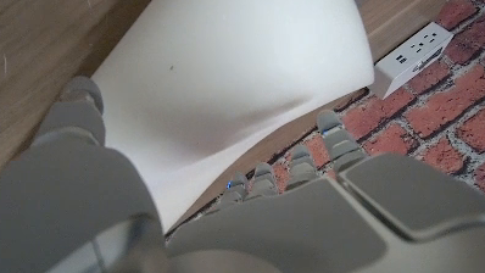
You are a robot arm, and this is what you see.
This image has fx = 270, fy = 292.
1. To pick up the power strip, how wide is it across? Measure in inches.
2.3 in
2. depth of the power strip
Measure in inches.
19.8 in
